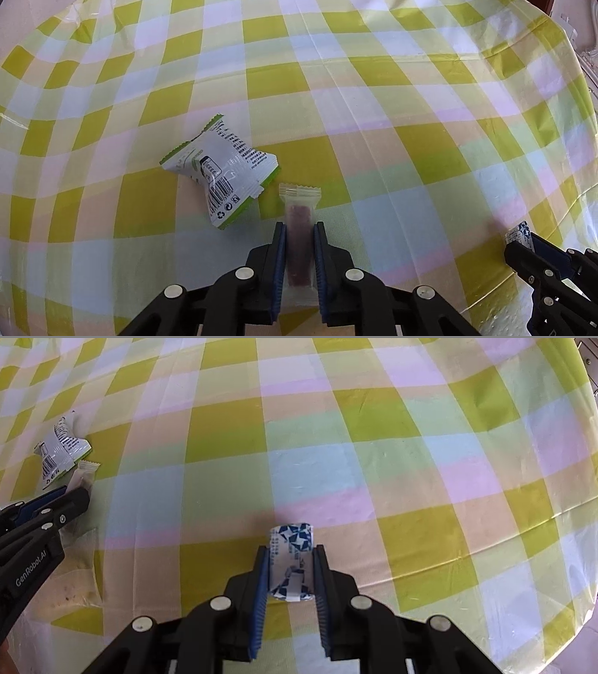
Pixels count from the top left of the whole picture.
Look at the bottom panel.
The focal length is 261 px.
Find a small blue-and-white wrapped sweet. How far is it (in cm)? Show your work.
Position in the image: (293, 568)
Edges: (290, 602), (291, 523)
Apparent span = sqrt((291 - 290)^2 + (602 - 523)^2) = 79 px
Real span: about 3.6 cm
Distance = focal length * real span / apparent span = 261 * 3.6 / 79 = 11.9 cm
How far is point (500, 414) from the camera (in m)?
0.168
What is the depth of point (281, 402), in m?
0.191
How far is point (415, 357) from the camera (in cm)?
21.0
